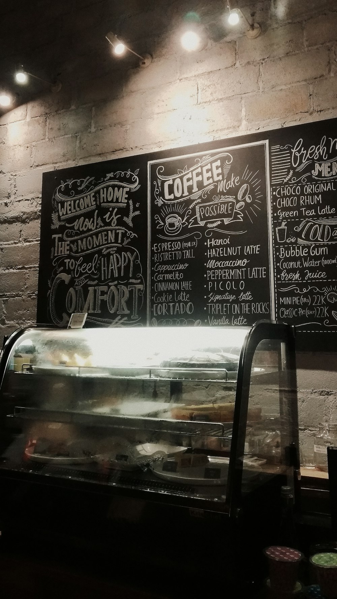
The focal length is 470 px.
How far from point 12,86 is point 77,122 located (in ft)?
2.61

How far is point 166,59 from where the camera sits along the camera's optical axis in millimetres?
3104

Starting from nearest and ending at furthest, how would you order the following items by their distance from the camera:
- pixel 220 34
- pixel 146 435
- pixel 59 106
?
pixel 146 435, pixel 220 34, pixel 59 106

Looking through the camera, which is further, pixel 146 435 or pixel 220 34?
pixel 220 34

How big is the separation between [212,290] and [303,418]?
34.1 inches

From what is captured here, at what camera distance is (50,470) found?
206cm

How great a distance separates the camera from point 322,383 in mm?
2436

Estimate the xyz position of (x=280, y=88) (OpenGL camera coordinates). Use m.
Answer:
(0.64, 1.21, -2.70)

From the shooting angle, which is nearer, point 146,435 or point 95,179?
point 146,435

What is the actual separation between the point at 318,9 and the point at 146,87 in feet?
3.71

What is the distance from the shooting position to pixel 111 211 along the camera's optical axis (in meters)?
3.15

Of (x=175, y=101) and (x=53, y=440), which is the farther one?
(x=175, y=101)

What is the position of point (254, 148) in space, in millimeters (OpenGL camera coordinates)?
(496, 869, -2711)

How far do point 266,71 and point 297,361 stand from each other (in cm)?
168

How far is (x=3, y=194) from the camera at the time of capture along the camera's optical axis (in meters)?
3.64

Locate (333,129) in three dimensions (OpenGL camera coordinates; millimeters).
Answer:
(880, 906, -2512)

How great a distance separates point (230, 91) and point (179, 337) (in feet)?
5.28

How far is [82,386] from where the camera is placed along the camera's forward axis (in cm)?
237

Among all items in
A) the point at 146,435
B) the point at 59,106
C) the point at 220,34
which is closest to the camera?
the point at 146,435

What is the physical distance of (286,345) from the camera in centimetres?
229

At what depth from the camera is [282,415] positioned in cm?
216

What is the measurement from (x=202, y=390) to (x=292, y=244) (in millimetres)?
985

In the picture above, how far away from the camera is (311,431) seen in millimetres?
2443
